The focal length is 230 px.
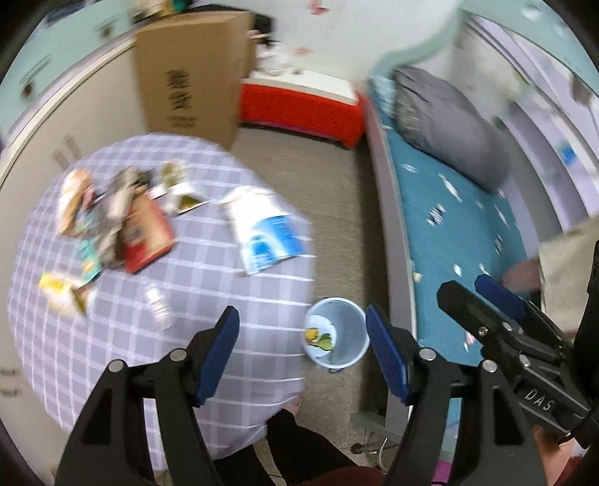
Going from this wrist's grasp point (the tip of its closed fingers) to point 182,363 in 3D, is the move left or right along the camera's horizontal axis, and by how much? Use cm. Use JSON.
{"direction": "left", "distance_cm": 4.4}

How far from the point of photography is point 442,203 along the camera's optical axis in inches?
35.12

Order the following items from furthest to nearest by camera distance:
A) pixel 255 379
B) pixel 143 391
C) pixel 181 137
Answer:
pixel 181 137
pixel 255 379
pixel 143 391

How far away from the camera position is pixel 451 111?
2.873 ft

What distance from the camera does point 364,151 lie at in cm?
152.0

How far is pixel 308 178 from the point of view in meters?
1.291

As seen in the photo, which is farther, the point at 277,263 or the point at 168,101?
the point at 168,101

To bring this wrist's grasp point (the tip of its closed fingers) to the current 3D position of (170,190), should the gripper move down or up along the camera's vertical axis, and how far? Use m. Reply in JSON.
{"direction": "up", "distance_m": 0.117}

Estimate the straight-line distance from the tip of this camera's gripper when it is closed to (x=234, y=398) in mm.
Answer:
184

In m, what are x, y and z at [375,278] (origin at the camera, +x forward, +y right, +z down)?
(1.132, 0.376, 0.146)

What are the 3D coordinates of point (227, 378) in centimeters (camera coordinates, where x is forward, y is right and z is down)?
(22.9, -8.8, 15.1)

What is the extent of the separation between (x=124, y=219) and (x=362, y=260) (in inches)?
42.61

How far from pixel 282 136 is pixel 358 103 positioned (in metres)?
0.540

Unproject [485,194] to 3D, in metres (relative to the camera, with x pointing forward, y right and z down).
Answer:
(1.083, 1.163, -0.349)

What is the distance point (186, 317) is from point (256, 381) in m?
0.114

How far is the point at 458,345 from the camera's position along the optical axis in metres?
0.616

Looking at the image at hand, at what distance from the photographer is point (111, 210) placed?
0.198 metres

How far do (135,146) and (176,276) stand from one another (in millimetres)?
285

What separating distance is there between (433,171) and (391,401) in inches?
41.30

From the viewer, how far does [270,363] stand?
0.249 metres

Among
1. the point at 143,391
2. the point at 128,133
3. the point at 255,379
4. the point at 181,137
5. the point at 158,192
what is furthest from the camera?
the point at 128,133

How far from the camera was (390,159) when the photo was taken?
3.116 feet

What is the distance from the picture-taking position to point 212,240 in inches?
11.46

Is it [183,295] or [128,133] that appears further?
[128,133]

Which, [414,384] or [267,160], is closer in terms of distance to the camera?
[414,384]

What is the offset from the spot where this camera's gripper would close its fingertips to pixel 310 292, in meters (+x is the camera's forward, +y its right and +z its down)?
(0.167, 0.011, 0.020)

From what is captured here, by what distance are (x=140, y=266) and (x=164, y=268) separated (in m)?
0.034
